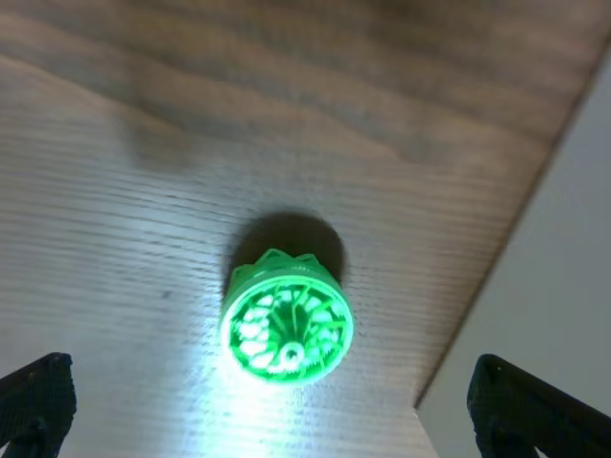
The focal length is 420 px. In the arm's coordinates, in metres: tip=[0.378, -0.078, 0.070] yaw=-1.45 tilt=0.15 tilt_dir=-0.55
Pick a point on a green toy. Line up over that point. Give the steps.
Green toy: pixel (286, 323)
Spot straight below the gripper: (248, 266)
Gap right in the image ≈ 0.013 m
Gap up in the image ≈ -0.017 m
Image right, in the arm's axes = (cos(yaw), sin(yaw)) = (cos(-1.45), sin(-1.45)) = (0.121, -0.993)
Image up, in the arm's axes = (-sin(yaw), cos(yaw)) = (0.993, 0.121)
Move = gap right · image right + gap up · image up = 0.013 · (0.121, -0.993) + (-0.017) · (0.993, 0.121) = (-0.015, -0.015) m
Target = tip + move = (0.378, -0.078) + (-0.015, -0.015) = (0.363, -0.093) m
Distance to move = √((-0.015)² + (-0.015)²) = 0.021 m
Lined up before moving (within 0.02 m)? 0.021 ≥ 0.02, so no
